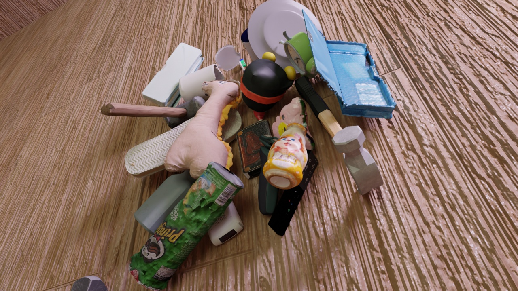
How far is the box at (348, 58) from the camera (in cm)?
67.7
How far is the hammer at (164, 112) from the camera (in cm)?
75.6
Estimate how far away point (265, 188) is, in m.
0.61
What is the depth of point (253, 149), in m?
0.72
